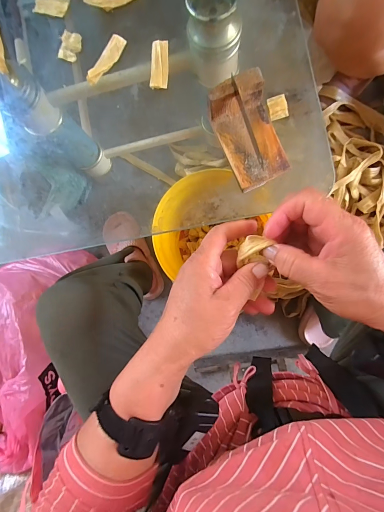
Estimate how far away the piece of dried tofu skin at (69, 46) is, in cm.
39.1
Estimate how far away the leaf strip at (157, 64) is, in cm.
37.0
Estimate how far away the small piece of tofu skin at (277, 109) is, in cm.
35.0
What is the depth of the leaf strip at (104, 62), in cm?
37.7
